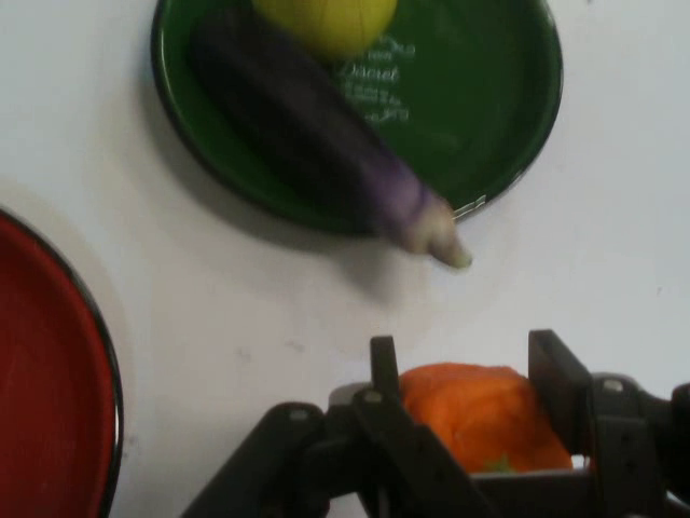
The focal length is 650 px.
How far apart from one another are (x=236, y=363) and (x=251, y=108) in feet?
0.424

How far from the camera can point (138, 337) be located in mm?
322

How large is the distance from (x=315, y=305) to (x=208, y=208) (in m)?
0.077

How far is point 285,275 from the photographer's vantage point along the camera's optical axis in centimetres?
34.1

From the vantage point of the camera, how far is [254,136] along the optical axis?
345 millimetres

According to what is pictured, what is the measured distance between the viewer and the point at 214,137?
34.0cm

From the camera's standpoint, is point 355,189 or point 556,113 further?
point 556,113

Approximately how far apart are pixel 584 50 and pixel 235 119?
0.223m

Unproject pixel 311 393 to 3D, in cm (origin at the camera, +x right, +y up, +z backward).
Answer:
(-1.7, -6.7, -32.5)

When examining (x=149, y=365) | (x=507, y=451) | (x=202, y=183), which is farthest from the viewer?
(x=202, y=183)

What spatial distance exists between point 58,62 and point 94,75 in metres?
0.020

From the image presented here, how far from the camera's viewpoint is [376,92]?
378 mm

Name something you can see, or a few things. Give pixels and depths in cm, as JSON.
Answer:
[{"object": "purple eggplant", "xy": [323, 140], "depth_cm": 31.2}, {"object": "red plate", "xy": [44, 377], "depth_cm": 29.8}, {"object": "green plate", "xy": [496, 118], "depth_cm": 37.8}, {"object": "yellow-green pear", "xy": [330, 18], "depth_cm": 33.5}]

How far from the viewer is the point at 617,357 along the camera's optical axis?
0.353 meters

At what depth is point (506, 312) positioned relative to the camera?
35.2 centimetres

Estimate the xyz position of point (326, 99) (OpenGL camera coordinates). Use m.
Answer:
(-0.010, 0.078, -0.322)

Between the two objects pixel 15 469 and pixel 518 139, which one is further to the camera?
pixel 518 139

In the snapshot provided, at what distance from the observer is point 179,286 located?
332mm
